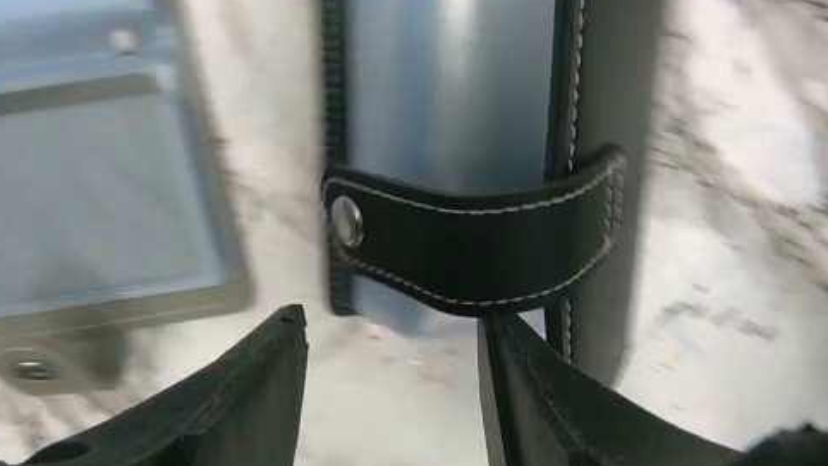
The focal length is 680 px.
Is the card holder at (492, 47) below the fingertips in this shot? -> No.
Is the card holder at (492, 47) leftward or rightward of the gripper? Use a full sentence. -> For alignment with the card holder at (492, 47), the direction of travel is right.
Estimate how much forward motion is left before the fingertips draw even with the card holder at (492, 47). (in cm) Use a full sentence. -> The fingertips would draw level with the card holder at (492, 47) after a forward move of 4.4 centimetres.
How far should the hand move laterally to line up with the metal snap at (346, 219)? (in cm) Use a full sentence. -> The lateral move that lines the hand up with the metal snap at (346, 219) is 0.9 centimetres to the left.
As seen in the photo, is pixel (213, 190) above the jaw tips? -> Yes.
